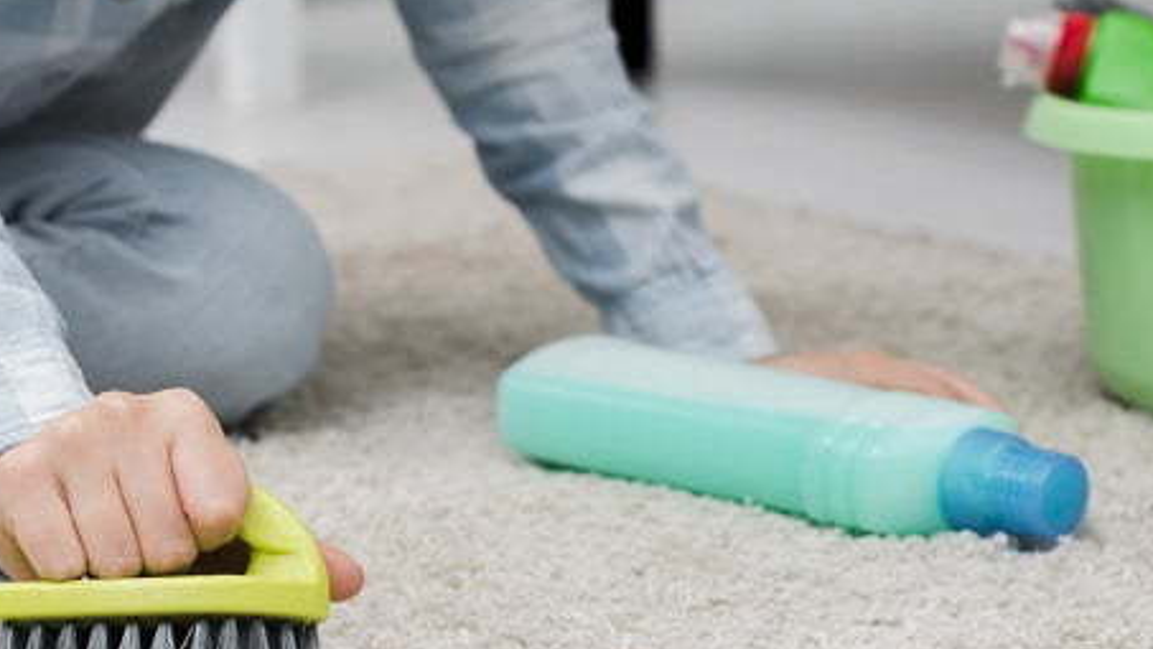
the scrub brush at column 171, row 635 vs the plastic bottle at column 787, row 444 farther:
The plastic bottle
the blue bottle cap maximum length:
0.07 metres
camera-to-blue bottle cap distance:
1.86 metres
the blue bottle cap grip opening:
0.04 metres
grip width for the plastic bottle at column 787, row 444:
0.06 metres
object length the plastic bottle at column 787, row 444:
0.28 metres
